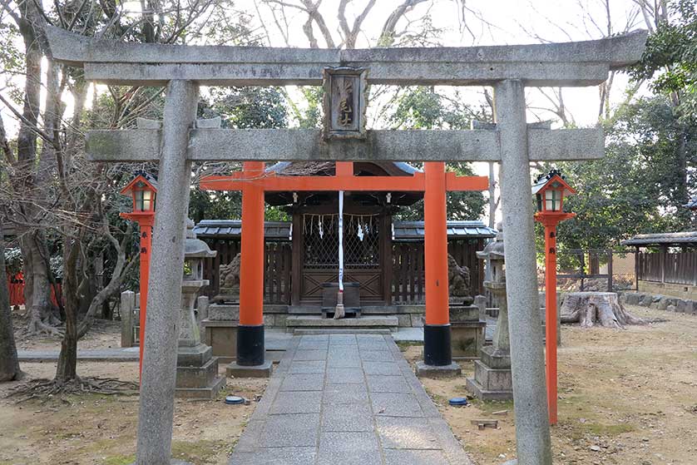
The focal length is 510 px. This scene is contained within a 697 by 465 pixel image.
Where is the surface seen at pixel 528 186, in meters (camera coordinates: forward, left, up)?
(4.23, -1.49, 0.38)

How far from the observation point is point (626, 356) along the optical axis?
9977 mm

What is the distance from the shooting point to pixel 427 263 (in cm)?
831

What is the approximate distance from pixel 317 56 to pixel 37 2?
4527 mm

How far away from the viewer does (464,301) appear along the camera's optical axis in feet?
38.6

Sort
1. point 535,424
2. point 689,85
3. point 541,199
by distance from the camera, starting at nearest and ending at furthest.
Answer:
point 535,424 → point 541,199 → point 689,85

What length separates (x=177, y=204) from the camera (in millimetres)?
4215

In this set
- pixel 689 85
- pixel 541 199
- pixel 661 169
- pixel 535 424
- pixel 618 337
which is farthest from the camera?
pixel 661 169

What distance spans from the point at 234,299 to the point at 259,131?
8140 millimetres

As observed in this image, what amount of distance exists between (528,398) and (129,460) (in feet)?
11.6

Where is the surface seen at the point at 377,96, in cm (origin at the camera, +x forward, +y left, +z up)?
(1900, -106, 506)

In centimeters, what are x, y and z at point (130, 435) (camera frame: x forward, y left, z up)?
(537, 229, -213)

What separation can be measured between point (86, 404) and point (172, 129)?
4.17 m

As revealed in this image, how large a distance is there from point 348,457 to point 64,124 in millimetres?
5277

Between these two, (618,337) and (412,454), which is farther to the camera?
(618,337)

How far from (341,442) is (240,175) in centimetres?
459

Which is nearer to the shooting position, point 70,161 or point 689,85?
point 70,161

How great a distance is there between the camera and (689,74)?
354 inches

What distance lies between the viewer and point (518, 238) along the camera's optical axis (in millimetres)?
4188

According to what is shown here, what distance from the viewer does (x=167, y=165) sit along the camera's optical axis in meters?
4.20

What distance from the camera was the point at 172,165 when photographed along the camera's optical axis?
165 inches

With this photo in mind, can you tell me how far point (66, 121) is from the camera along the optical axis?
639 centimetres
